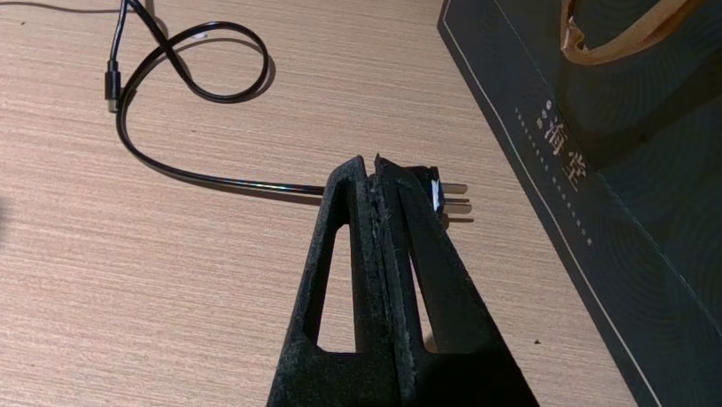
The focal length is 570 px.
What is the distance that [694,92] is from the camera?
0.201 m

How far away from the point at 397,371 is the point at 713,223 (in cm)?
16.4

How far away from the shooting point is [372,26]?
39.4cm

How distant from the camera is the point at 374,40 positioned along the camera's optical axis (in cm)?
38.4

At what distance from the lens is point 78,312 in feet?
0.777

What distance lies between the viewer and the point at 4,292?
0.238 metres

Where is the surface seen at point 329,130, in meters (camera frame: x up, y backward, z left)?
(0.042, -0.326, 0.019)

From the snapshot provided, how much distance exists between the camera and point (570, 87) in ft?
0.882

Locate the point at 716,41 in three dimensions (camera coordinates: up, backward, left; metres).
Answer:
(0.052, -0.190, -0.114)

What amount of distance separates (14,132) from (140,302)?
134 millimetres

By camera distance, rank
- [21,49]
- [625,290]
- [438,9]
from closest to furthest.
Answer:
[625,290]
[21,49]
[438,9]

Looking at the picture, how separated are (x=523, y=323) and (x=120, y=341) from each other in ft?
0.579

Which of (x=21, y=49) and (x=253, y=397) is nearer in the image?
(x=253, y=397)

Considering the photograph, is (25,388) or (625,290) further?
(625,290)

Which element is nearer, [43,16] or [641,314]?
[641,314]

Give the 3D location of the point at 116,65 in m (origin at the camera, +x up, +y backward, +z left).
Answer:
(0.081, -0.323, 0.143)

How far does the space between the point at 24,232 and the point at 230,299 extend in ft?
0.343

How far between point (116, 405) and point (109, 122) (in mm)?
162

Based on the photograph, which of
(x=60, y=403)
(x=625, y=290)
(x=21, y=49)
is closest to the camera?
(x=60, y=403)

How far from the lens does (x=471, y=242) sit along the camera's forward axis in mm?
291

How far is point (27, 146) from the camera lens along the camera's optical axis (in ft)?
0.956

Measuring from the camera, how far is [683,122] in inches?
8.18

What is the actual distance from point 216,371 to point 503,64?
22.2 centimetres
